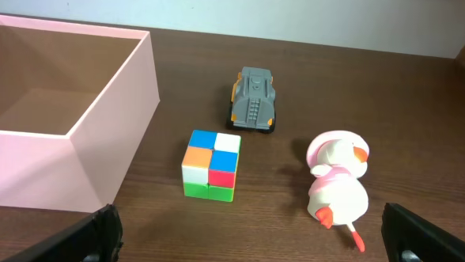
Input: If a rail moved the gripper sideways until it reached the toy duck, would it carry the gripper right or left in the camera image?
1: right
2: left
Output: 1
Input: Tap the toy duck on its side nearest the colour cube at x=212, y=153. Does it scoot right or left as the camera sees it?
1: right
2: left
Output: 1
